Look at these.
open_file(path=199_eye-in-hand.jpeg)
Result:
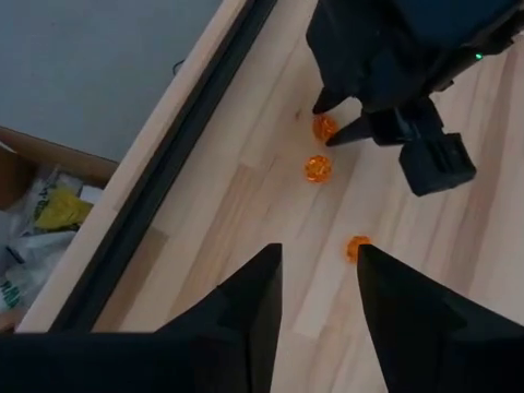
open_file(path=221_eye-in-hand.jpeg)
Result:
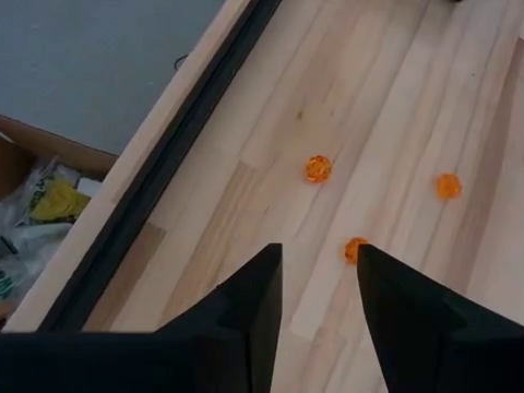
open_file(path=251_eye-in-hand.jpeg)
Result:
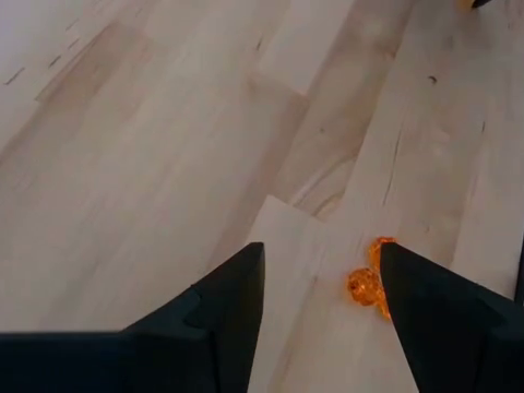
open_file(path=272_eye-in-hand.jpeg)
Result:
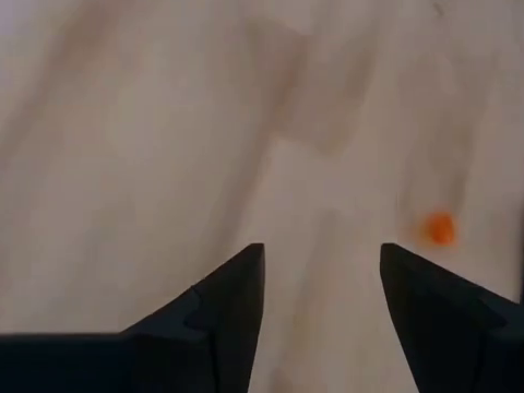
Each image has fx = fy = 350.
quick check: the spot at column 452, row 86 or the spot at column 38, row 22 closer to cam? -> the spot at column 38, row 22
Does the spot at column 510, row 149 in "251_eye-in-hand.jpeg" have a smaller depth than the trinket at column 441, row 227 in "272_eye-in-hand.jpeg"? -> no
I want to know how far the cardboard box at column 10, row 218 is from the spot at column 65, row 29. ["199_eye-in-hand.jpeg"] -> 71.6 centimeters
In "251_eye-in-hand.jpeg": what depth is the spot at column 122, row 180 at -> 21.2 centimeters
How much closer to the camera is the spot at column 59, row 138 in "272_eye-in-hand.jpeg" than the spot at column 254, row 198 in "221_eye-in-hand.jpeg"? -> 7.7 centimeters
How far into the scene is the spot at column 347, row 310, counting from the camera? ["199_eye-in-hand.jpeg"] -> 28.3 centimeters
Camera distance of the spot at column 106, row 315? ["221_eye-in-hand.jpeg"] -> 25.4 centimeters
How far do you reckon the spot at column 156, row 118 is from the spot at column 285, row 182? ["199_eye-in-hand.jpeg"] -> 11.5 centimeters
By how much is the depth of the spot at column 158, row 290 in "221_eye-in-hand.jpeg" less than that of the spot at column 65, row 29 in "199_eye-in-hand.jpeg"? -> 72.5 centimeters
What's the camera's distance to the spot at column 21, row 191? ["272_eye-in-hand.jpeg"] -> 20.3 centimeters
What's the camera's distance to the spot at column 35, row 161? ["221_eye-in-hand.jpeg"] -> 46.7 centimeters
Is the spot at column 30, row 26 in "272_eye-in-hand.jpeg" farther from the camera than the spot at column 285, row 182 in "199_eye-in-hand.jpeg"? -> no
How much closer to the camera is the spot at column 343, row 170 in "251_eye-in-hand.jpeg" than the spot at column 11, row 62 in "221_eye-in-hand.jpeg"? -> 68.6 centimeters
